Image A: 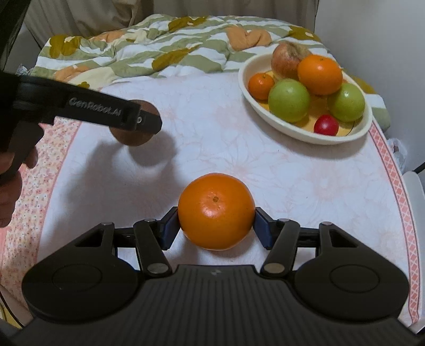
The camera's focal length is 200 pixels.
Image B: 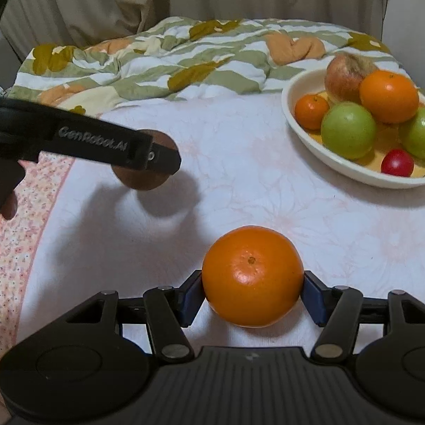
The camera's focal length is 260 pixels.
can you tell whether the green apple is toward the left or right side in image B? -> right
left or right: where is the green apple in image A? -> right
